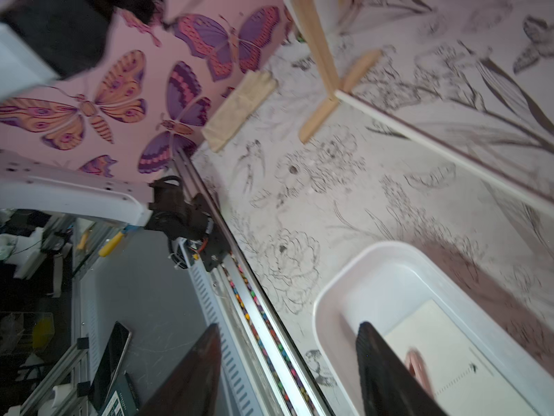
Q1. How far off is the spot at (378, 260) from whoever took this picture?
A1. 31.6 cm

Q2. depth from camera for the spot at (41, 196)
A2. 33.8 cm

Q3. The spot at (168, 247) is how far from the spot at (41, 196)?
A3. 29.3 cm

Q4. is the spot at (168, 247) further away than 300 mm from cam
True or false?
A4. true

